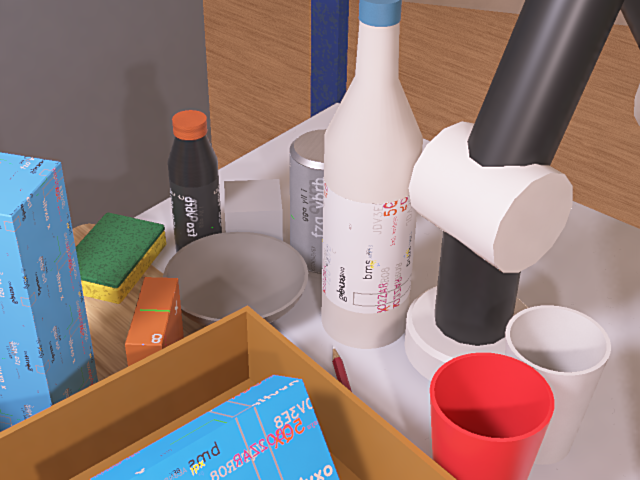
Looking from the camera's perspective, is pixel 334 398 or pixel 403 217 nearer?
pixel 334 398

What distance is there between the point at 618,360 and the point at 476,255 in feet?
0.609

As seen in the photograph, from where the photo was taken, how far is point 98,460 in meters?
0.730

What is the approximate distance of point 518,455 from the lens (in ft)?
2.049

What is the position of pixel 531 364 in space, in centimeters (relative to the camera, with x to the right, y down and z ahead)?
(14.6, 8.6, 67.8)

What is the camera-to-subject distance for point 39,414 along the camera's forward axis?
0.673m

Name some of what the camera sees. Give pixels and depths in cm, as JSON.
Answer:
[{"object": "bowl", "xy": [237, 276], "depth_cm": 91.0}, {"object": "cup", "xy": [560, 351], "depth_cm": 74.3}]

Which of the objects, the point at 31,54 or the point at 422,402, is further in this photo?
the point at 31,54

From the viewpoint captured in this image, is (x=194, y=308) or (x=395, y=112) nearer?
(x=395, y=112)

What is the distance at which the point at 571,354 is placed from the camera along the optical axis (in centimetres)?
73.9

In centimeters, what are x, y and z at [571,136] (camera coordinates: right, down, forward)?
(71.1, -29.3, 278.6)

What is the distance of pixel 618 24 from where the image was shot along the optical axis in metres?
3.399

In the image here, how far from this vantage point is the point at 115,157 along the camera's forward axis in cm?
127.7

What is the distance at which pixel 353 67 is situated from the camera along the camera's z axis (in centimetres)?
311.6

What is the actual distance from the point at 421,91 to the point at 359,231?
89.93 inches

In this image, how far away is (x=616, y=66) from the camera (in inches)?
123.71

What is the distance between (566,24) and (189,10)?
0.710m

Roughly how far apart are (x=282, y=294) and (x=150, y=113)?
500 millimetres
